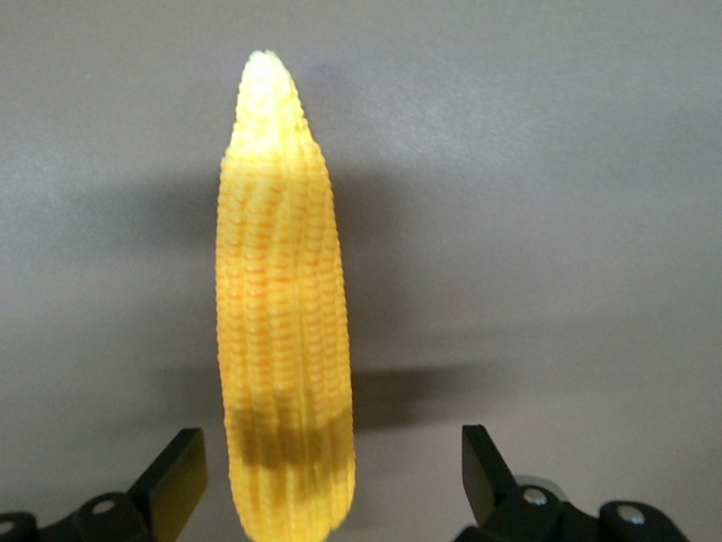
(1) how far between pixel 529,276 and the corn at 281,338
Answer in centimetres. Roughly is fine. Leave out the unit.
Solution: 11
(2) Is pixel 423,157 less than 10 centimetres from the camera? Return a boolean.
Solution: False
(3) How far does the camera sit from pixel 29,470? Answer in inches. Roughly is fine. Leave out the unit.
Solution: 8
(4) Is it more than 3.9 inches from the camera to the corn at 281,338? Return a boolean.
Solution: True
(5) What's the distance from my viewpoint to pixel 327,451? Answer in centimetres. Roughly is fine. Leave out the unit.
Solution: 16
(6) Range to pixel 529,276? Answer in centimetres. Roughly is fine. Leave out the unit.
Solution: 18
